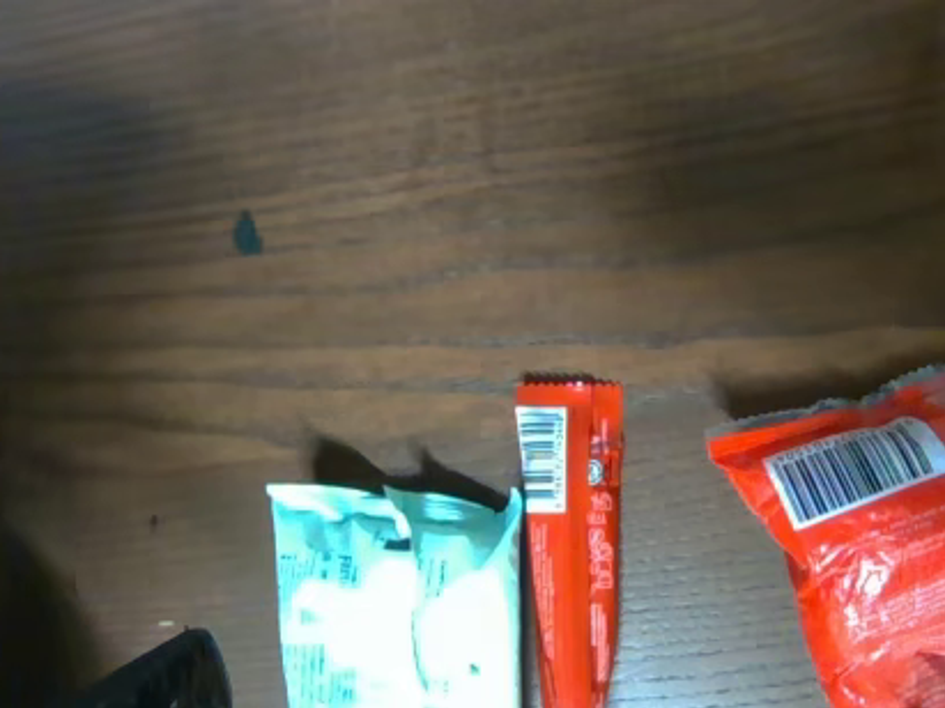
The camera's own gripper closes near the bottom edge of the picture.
Operator: Gripper aimed at the small orange packet at (569, 410), within 50 mm?
Robot: Yes.
Operator: Camera-to-red bar wrapper at (936, 493) range?
Robot: Around 189 mm.
Operator: Is the gripper lined up with the pale green packet at (394, 559) to within 40 mm?
Robot: No.
Operator: Left or right of the claw is the red bar wrapper at (936, 493)?
Robot: Right.
Operator: How far forward, along the gripper's axis, is the pale green packet at (394, 559) from the tips of the jaws?
Robot: Around 109 mm.
